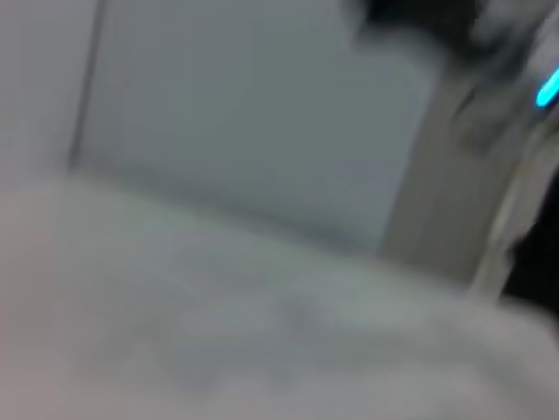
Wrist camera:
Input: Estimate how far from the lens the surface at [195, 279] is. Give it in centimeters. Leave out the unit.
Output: 68.3
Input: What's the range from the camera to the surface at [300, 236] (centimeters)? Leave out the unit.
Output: 79.9
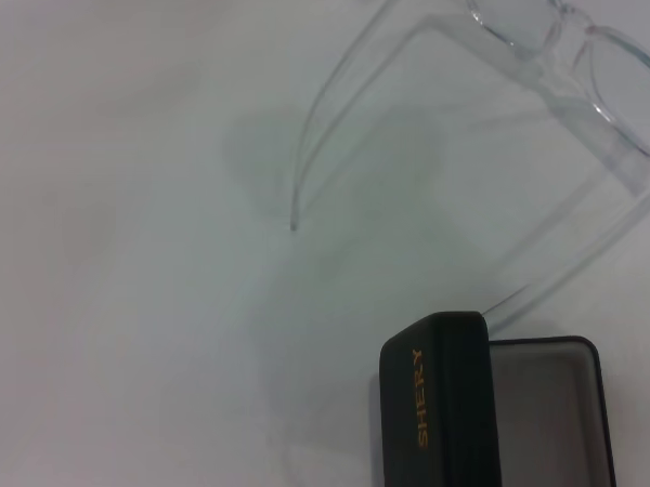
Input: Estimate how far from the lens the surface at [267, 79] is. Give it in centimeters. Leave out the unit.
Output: 35.5
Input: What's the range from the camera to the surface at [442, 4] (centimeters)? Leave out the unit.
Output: 34.0
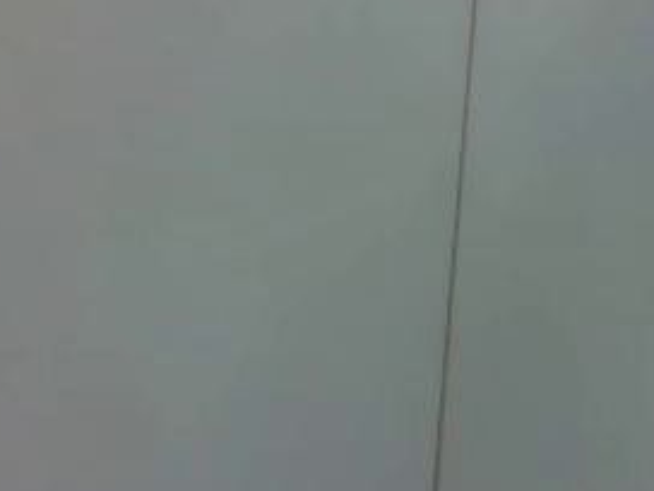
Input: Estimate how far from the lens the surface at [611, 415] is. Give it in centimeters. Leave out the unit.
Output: 86.3
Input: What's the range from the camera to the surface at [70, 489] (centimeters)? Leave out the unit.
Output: 54.3
